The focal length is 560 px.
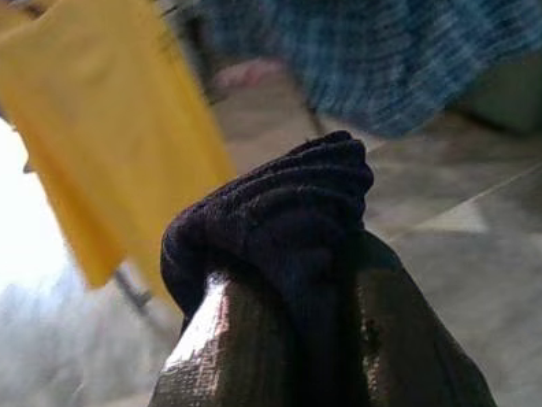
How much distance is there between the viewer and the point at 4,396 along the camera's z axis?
112.8 centimetres

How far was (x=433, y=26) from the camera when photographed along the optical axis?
0.676 metres

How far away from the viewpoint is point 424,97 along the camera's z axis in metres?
0.717

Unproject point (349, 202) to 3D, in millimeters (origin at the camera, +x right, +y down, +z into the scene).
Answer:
(12, 0, 82)

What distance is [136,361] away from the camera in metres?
1.094

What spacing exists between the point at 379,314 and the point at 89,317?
1268 millimetres

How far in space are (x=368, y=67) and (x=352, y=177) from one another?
0.690 m

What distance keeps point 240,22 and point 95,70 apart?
0.344 m

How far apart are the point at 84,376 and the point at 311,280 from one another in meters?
1.156

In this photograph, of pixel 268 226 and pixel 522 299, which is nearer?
pixel 268 226

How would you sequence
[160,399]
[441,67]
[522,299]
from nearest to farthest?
[160,399]
[441,67]
[522,299]

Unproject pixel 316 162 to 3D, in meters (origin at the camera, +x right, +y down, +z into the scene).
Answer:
(0.007, -0.006, 0.086)

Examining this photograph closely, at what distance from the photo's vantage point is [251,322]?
0.210 ft

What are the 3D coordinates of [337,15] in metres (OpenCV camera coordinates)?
(0.087, -0.249, 0.737)

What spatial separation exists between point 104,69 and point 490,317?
74.4 centimetres

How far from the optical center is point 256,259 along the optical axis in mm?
71

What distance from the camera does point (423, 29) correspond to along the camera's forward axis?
0.683 m

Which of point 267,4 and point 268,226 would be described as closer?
point 268,226

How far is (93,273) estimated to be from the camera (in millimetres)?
857

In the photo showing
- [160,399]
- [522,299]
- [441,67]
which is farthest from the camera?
[522,299]

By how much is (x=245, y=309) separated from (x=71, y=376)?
46.29 inches

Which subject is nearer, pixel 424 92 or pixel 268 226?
pixel 268 226

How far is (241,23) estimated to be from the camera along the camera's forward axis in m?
0.816
